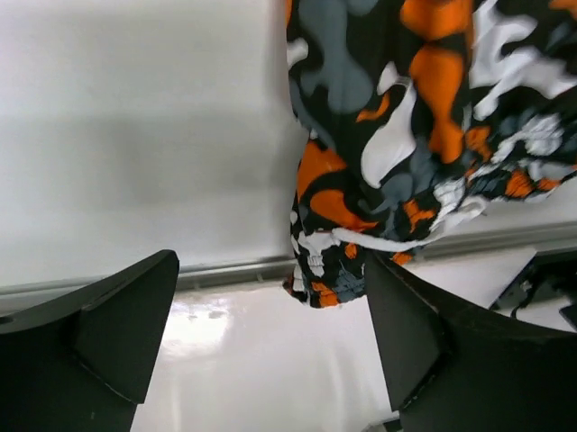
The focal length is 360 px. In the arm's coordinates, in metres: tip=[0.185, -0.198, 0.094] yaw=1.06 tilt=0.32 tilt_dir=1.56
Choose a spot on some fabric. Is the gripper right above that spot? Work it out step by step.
Fabric: at (424, 135)
Going straight down, the gripper lands at: (234, 159)
Error right in the picture: about 0.085 m
Error up in the picture: about 0.029 m
Picture right, in the arm's axes = (cos(yaw), sin(yaw)) = (cos(1.06), sin(1.06)) = (0.489, 0.872)
Picture up, in the arm's axes = (-sin(yaw), cos(yaw)) = (-0.872, 0.489)
Move = error right * picture right + error up * picture up = 0.085 * (0.489, 0.872) + 0.029 * (-0.872, 0.489) = (0.016, 0.088) m
Target = tip + move = (0.185, -0.198) + (0.016, 0.088) = (0.201, -0.110) m
Length of the move = sqrt(0.016^2 + 0.088^2) = 0.089 m
Lined up (within 0.02 m)? 0.089 >= 0.02, so no
